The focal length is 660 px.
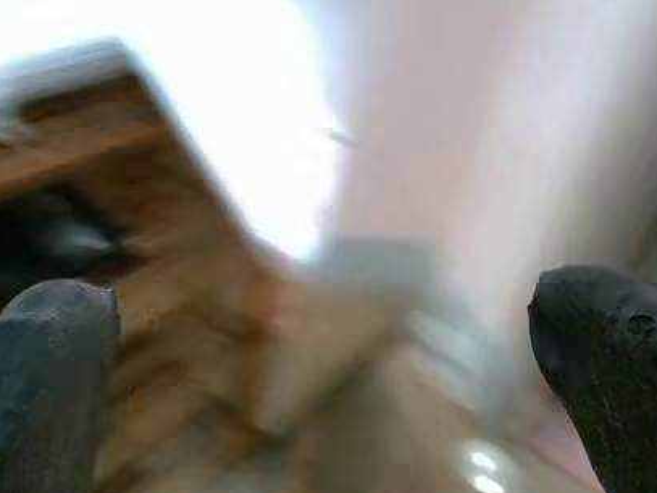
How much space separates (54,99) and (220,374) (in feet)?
1.478

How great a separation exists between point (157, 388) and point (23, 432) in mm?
746

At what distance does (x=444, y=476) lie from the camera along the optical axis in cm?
100.6

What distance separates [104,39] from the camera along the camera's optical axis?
515 mm

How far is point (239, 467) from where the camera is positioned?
0.957 m

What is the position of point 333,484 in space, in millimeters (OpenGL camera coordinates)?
(7, -349, -964)

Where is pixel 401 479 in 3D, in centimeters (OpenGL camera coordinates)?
(10.8, -34.8, -98.8)

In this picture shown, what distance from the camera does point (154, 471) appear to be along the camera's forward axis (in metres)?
0.820

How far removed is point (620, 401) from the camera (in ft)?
0.267

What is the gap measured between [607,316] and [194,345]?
73.7cm

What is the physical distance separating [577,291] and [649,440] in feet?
0.070

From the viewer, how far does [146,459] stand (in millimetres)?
798

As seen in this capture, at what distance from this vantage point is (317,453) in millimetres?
1001

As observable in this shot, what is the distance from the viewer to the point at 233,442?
0.909m

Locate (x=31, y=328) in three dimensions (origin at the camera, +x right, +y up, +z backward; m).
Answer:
(-0.033, -0.009, -0.071)

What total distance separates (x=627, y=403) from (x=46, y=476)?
67mm

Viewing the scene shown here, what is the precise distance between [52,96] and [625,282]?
48.1 cm

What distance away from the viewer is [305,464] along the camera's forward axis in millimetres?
982
